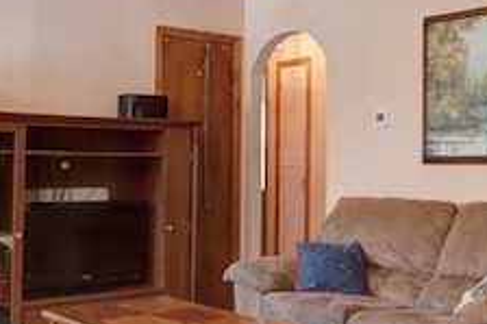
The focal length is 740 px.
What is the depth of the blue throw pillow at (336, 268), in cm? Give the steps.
Endpoints: (295, 267), (368, 267)
Physical span ~ 38.2 cm
Span in the image = 368 - 295 = 73 px
Distance = focal length * physical span / span in the image = 740 * 38.2 / 73 = 387.2 cm
